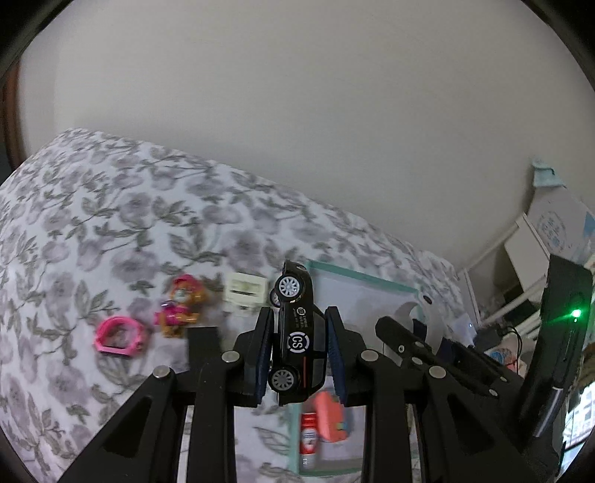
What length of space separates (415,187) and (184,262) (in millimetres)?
481

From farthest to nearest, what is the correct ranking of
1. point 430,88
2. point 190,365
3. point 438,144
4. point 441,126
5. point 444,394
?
1. point 438,144
2. point 441,126
3. point 430,88
4. point 190,365
5. point 444,394

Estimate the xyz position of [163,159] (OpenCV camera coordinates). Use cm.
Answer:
(-28.4, -20.6, 39.7)

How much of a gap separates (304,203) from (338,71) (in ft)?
0.91

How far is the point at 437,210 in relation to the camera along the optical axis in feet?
1.57

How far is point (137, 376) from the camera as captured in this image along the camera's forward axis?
183mm

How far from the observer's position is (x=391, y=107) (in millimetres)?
341

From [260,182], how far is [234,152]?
0.314 ft

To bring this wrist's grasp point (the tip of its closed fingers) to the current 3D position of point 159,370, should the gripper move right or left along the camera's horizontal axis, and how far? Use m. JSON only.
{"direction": "left", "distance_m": 0.050}

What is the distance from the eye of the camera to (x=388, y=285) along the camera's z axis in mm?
379

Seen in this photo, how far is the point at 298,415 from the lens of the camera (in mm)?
204

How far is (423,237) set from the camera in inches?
21.23

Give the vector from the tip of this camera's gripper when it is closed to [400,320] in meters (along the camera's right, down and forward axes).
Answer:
(0.094, 0.024, 0.054)

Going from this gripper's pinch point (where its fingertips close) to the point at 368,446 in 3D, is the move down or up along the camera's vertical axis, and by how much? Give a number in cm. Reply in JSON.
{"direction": "down", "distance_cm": 1.7}

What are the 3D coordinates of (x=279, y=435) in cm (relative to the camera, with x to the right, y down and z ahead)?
(-2.0, 20.9, 20.3)

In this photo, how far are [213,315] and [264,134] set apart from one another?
35.8cm

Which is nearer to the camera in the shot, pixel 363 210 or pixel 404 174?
pixel 404 174

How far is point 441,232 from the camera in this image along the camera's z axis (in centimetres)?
51.9

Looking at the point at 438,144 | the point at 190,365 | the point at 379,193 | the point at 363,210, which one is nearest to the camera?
the point at 190,365

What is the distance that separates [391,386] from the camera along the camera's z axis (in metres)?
0.06

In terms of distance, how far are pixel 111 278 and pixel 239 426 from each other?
0.811 ft

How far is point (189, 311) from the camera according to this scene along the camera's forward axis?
0.24m

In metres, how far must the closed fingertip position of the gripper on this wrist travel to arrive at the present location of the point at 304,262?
0.24

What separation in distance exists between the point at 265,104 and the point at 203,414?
469mm

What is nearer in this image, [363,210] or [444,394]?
[444,394]

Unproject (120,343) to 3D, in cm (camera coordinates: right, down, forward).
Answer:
(-20.7, 10.4, 19.5)

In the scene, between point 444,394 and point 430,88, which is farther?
point 430,88
